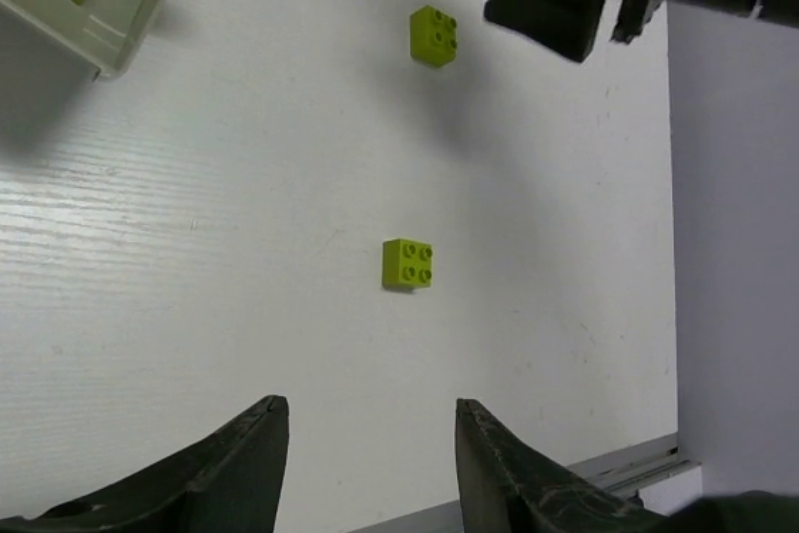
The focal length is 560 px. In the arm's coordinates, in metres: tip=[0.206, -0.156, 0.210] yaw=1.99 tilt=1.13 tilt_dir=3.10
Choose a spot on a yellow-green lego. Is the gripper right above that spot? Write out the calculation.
Yellow-green lego: pixel (433, 29)
Where the gripper would land: (127, 395)
Gap right in the picture ~ 0.202 m
Gap up in the picture ~ 0.274 m
Picture right, in the arm's axes = (cos(yaw), sin(yaw)) = (cos(1.99), sin(1.99)) = (-0.407, 0.913)
Picture up, in the arm's axes = (-sin(yaw), cos(yaw)) = (-0.913, -0.407)
Move = gap right * picture right + gap up * picture up = 0.202 * (-0.407, 0.913) + 0.274 * (-0.913, -0.407) = (-0.332, 0.073) m
Goal = tip + move = (0.206, -0.156) + (-0.332, 0.073) = (-0.126, -0.083) m
Length of the move = sqrt((-0.332)**2 + 0.073**2) = 0.340 m
Lined up (within 0.02 m)? 0.340 >= 0.02, so no
